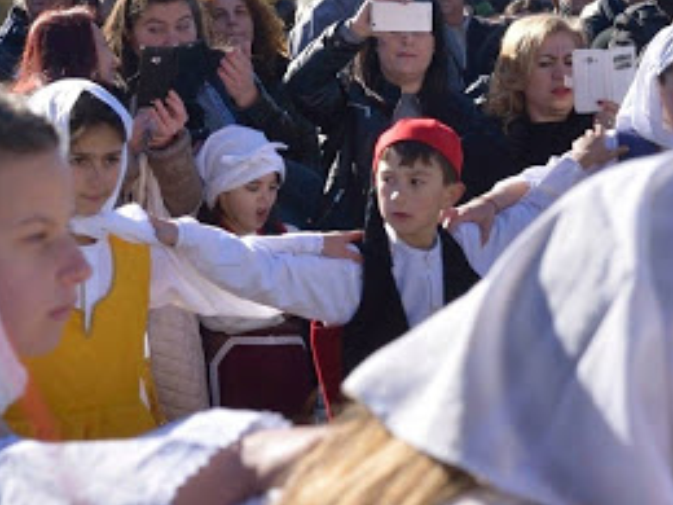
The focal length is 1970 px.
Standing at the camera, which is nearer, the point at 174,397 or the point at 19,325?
the point at 19,325

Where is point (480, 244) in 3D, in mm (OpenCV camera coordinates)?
(400, -22, 5502)

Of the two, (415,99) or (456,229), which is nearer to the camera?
(456,229)

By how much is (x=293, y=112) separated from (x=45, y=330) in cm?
474

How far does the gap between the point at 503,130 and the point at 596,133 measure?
3.18 ft

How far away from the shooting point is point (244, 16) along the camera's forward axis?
7.95 metres

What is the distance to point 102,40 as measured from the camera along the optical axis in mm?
6139

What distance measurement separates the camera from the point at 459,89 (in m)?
6.92

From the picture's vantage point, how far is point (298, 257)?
533cm

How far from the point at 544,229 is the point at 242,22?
6.43m

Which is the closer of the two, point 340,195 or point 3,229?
point 3,229

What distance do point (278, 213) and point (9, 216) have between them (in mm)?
4378

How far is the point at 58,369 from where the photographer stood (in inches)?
185

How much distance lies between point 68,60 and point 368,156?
129cm

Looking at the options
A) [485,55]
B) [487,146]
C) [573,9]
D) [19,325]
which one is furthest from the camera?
[573,9]

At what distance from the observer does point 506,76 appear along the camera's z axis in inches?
269

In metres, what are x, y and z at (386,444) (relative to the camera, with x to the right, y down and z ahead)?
(0.04, 0.16, 1.67)

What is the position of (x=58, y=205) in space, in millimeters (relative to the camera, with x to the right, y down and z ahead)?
(-347, -58, 2508)

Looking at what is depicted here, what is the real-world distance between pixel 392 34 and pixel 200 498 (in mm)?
5001

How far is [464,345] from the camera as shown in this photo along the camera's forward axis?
1589 mm

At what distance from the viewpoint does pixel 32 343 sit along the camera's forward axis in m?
2.49

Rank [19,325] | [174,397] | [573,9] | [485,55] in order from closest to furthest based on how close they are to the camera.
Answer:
[19,325] → [174,397] → [485,55] → [573,9]

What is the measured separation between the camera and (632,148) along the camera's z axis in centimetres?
591
